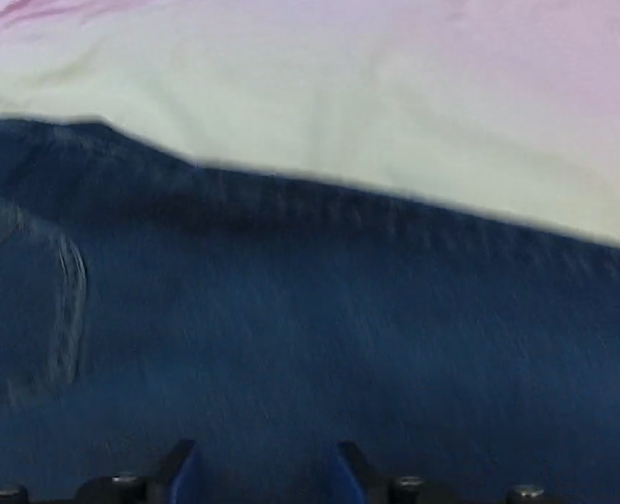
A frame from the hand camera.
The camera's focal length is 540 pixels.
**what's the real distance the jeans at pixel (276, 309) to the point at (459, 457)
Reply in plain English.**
About 7.9 centimetres apart.

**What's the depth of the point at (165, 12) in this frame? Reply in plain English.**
About 39.7 centimetres.

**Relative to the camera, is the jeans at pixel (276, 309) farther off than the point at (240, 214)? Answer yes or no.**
No

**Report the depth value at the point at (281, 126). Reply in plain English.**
Its depth is about 27.0 centimetres.

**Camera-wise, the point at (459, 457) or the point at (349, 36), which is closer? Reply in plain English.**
The point at (459, 457), it seems.

